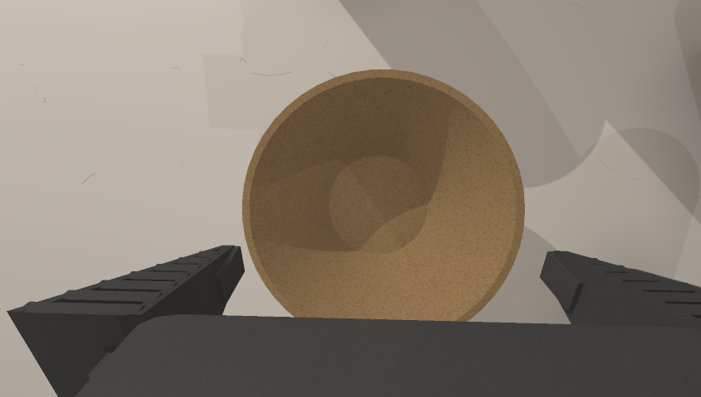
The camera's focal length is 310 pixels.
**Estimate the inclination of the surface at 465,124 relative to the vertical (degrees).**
39°

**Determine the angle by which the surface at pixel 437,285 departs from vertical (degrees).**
41°

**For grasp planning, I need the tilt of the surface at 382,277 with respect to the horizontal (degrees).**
47°

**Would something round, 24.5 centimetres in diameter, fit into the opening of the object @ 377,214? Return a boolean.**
False

